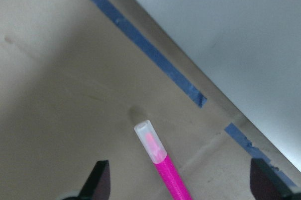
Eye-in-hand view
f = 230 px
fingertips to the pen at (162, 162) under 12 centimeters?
Yes
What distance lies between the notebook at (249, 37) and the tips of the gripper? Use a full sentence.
From the fingertips, the distance to the notebook at (249, 37) comes to 11.6 centimeters.
